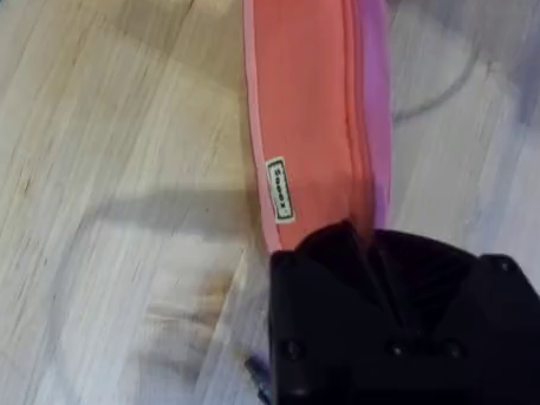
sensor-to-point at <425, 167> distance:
29.7 cm
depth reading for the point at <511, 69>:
30.9 cm
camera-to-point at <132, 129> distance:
28.5 cm
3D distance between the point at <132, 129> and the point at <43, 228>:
8.6 cm
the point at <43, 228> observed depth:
27.4 cm
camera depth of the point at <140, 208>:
28.0 cm
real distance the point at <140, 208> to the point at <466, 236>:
21.9 cm
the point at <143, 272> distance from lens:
27.6 cm
